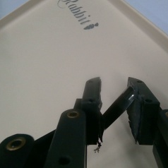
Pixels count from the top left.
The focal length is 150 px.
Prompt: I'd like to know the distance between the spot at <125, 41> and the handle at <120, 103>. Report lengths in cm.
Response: 10.8 centimeters

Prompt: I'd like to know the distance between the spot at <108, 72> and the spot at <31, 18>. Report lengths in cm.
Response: 17.7 centimeters

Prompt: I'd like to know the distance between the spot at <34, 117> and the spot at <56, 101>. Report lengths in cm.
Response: 2.8 centimeters

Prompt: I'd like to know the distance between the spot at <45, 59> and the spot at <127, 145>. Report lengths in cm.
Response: 14.4 centimeters

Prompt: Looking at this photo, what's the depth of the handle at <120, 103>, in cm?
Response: 8.1 centimeters

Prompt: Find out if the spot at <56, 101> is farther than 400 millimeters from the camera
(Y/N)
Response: N

